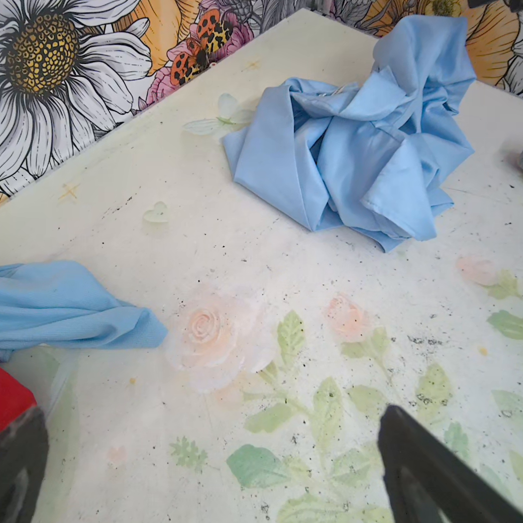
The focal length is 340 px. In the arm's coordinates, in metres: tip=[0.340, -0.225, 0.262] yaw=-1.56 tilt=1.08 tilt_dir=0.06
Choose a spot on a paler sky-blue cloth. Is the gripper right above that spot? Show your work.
Paler sky-blue cloth: at (348, 155)
Spot straight below the gripper: (239, 471)
Gap right in the picture ≈ 0.143 m
Gap up in the picture ≈ 0.282 m
Picture right, in the arm's axes = (cos(yaw), sin(yaw)) = (cos(-1.56), sin(-1.56)) = (0.011, -1.000)
Picture up, in the arm's axes = (-sin(yaw), cos(yaw)) = (1.000, 0.011)
Move = gap right × picture right + gap up × picture up = 0.143 × (0.011, -1.000) + 0.282 × (1.000, 0.011) = (0.284, -0.140) m
Target = tip + move = (0.340, -0.225) + (0.284, -0.140) = (0.624, -0.365) m
Distance to move = √(0.284² + (-0.140)²) = 0.317 m
Lined up (within 0.02 m)? 0.317 ≥ 0.02, so no
